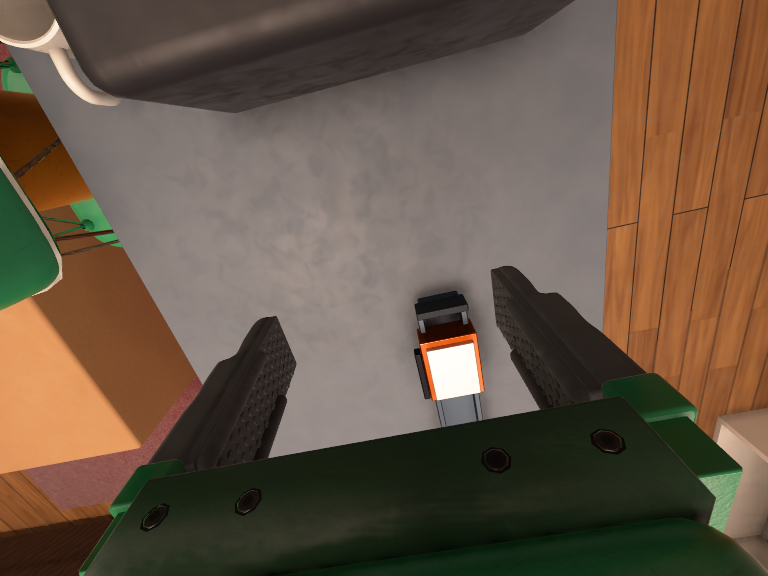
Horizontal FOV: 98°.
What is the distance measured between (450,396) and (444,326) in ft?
0.285

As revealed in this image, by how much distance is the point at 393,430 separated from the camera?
0.514 metres

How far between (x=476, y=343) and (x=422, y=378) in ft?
0.252

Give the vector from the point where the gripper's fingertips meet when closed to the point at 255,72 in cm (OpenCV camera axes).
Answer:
(-7.7, -14.0, 4.5)

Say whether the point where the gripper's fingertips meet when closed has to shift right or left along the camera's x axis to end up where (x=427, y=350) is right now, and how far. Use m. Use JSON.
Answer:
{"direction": "right", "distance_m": 0.049}

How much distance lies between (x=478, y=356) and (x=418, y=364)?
7.2cm

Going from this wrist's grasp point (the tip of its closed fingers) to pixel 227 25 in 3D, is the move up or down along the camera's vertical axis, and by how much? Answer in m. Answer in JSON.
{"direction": "up", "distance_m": 0.138}

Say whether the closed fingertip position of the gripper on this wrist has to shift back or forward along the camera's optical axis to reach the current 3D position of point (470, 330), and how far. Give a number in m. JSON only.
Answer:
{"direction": "forward", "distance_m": 0.240}

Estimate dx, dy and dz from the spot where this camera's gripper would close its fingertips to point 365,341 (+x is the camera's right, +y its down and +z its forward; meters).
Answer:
(-0.026, 0.057, 0.294)

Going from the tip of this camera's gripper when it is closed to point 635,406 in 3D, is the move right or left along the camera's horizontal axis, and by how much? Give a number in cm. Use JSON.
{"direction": "right", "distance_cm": 4.9}

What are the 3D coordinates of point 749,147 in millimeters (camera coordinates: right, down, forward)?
(1107, -426, 1023)

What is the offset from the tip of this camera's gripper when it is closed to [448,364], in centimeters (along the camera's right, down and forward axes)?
(7.4, 7.5, 24.3)

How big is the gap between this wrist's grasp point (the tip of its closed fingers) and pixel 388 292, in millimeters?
265

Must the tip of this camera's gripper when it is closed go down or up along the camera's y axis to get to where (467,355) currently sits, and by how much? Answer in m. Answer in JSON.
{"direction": "down", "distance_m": 0.064}

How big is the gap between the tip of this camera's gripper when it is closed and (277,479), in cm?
9.6

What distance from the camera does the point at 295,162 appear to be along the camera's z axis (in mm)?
354

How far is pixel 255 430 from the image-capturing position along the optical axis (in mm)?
114

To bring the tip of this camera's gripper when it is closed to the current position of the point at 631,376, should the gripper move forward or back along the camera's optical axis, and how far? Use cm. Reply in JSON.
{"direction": "back", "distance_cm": 7.8}

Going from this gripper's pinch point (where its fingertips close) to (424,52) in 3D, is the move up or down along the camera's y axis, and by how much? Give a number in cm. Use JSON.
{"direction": "up", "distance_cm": 19.8}

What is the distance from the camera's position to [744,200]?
3.573 feet
